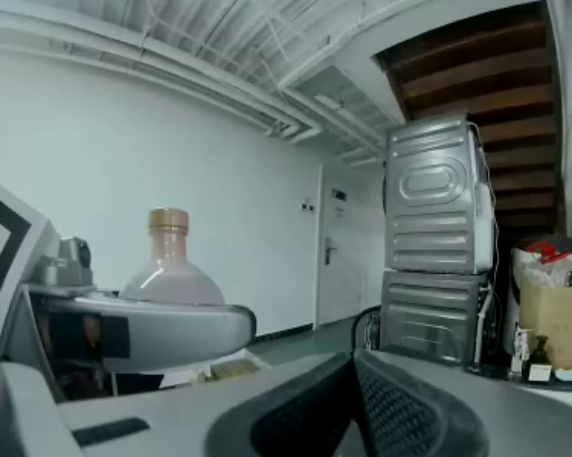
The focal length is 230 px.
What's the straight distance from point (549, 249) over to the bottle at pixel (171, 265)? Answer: 116.0 cm.
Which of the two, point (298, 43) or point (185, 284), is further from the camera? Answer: Point (298, 43).
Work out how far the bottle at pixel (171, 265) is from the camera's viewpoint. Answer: 15.0 cm.
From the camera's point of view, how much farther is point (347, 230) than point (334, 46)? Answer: 180.1 cm.
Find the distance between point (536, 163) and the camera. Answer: 115.5 cm.
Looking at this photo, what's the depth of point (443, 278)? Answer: 88.0 cm.
